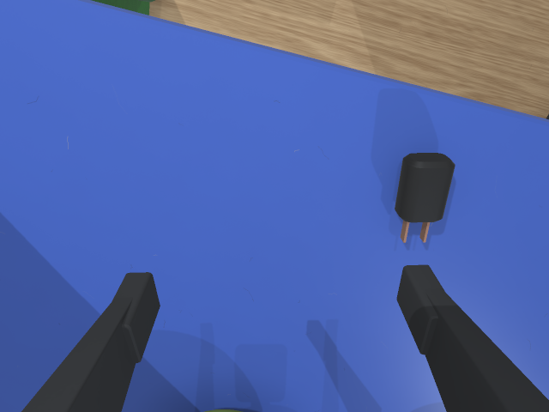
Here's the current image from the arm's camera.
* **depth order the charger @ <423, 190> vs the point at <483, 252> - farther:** the point at <483, 252>
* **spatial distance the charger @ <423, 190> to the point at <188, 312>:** 18.9cm
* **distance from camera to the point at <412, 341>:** 28.5cm
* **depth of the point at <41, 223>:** 23.2cm
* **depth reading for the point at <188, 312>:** 26.9cm
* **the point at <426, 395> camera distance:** 31.6cm
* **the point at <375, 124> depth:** 20.3cm
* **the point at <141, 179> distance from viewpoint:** 21.8cm
